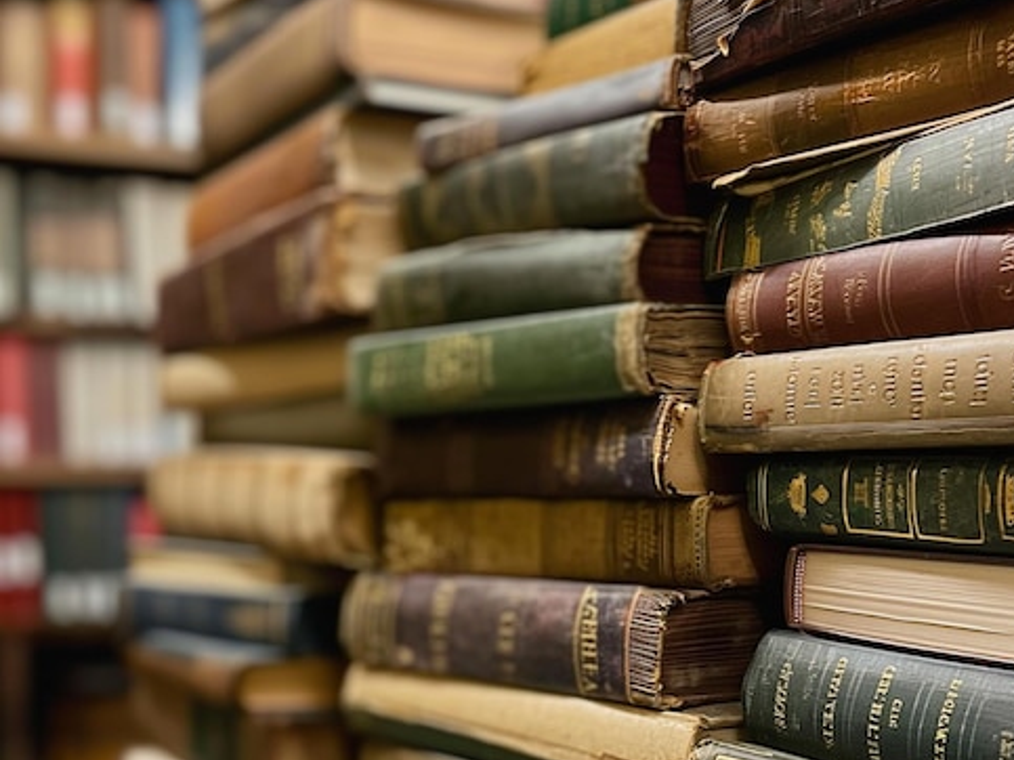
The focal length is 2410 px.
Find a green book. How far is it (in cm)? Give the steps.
Position in the image: (536, 360)
Edge pixels: (347, 376), (725, 339)
Span in pixels = sqrt((725 - 347)^2 + (376 - 339)^2) = 380 px
Actual span: about 18.1 cm
Depth = focal length * actual span / span in pixels = 2410 * 18.1 / 380 = 114.8 cm
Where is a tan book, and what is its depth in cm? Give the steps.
Position in the image: (357, 53)
Edge pixels: (202, 91), (538, 19)
Span in pixels = sqrt((538 - 202)^2 + (91 - 19)^2) = 344 px
Actual span: about 19.5 cm
Depth = focal length * actual span / span in pixels = 2410 * 19.5 / 344 = 136.6 cm
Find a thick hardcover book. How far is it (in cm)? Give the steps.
Position in the image: (555, 635)
Edge pixels: (345, 618), (752, 651)
Span in pixels = sqrt((752 - 345)^2 + (651 - 618)^2) = 408 px
Actual span: about 19.4 cm
Depth = focal length * actual span / span in pixels = 2410 * 19.4 / 408 = 114.6 cm
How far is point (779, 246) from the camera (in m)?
1.066
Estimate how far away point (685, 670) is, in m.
1.095
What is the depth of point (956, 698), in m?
0.973
